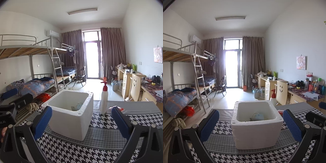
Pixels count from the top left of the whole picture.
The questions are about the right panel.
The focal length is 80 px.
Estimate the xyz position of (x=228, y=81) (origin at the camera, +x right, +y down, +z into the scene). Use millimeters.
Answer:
(-859, 17, 4002)

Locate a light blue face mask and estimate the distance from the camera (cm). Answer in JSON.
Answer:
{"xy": [258, 117], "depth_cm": 35.0}

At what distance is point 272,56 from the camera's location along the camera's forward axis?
9.517 ft

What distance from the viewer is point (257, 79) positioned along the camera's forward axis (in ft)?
11.369

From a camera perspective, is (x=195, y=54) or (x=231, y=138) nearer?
(x=231, y=138)

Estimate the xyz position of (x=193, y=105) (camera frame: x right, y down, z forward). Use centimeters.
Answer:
(-145.2, 63.0, 175.4)

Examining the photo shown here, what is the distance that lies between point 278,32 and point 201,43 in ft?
12.042

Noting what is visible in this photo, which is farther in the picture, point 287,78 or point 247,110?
point 287,78

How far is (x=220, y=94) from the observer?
10.181ft

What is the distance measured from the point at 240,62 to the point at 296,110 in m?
3.666

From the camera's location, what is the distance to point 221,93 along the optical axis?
3213 mm

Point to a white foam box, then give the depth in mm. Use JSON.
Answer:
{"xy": [256, 130], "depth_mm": 202}

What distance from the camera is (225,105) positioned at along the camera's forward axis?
2.215 meters

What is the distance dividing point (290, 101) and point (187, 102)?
1.800 metres

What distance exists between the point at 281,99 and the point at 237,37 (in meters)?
3.642

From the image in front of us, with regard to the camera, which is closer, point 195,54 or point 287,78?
point 195,54

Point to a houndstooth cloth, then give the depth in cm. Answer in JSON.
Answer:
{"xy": [225, 126], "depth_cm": 38.4}

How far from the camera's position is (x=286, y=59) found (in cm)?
191.8

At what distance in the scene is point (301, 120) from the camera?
1.199 ft

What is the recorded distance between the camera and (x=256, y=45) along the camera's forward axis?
3.680 m
